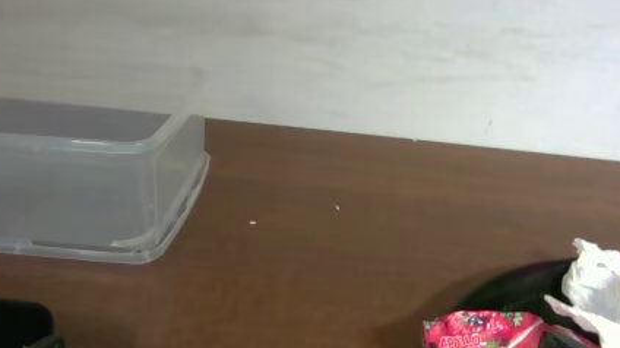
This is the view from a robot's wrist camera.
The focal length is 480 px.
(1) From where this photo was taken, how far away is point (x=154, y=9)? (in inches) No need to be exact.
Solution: 24 in or so.
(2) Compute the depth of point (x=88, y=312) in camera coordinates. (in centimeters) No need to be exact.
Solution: It's about 33 cm away.
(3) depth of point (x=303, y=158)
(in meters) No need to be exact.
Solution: 0.57 m or so.
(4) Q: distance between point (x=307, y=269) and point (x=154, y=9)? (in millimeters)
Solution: Straight line: 407 mm.
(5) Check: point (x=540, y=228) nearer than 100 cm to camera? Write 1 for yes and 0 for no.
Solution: 1
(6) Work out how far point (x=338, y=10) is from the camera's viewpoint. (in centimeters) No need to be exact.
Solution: Somewhere near 58 cm.
